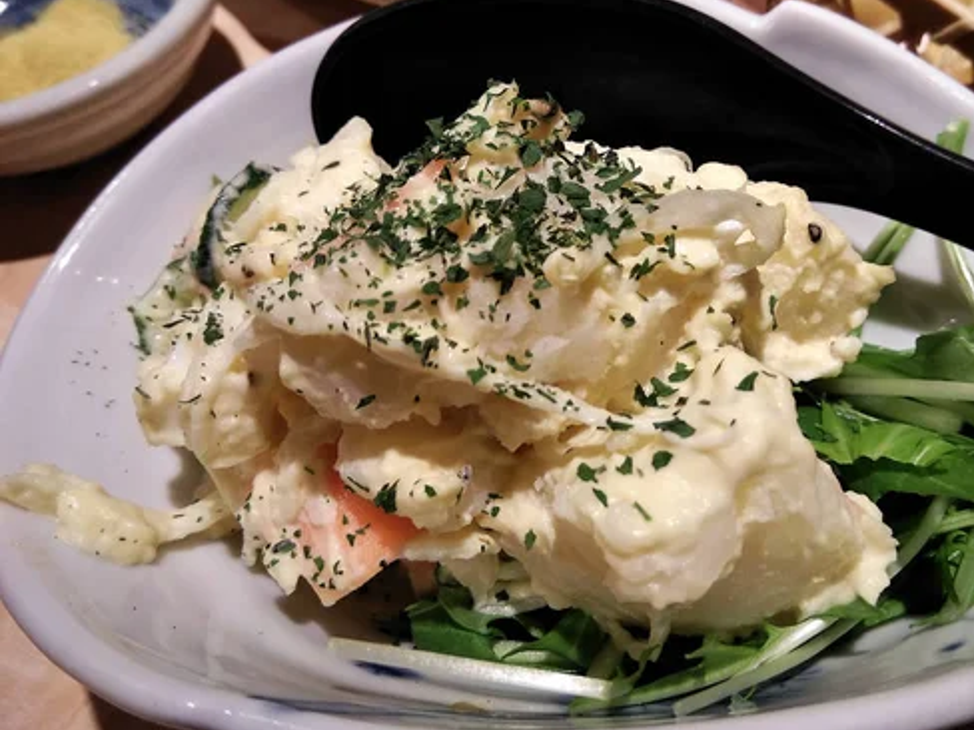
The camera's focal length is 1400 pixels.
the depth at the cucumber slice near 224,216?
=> 223mm
